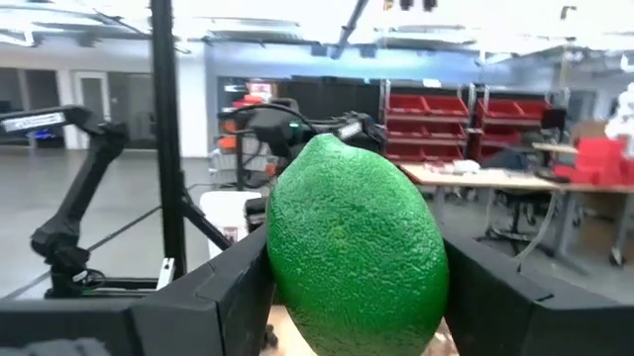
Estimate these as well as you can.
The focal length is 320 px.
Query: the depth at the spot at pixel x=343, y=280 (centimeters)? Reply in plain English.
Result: From the viewpoint of this photo, the spot at pixel x=343, y=280 is 8 cm away.
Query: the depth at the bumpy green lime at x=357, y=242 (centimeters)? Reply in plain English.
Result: From the viewpoint of this photo, the bumpy green lime at x=357, y=242 is 8 cm away.
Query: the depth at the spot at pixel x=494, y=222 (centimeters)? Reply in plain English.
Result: From the viewpoint of this photo, the spot at pixel x=494, y=222 is 328 cm away.
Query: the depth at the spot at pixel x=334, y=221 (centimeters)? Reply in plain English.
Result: From the viewpoint of this photo, the spot at pixel x=334, y=221 is 8 cm away.
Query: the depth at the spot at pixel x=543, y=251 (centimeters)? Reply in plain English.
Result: From the viewpoint of this photo, the spot at pixel x=543, y=251 is 286 cm away.
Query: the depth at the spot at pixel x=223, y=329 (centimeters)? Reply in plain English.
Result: From the viewpoint of this photo, the spot at pixel x=223, y=329 is 6 cm away.
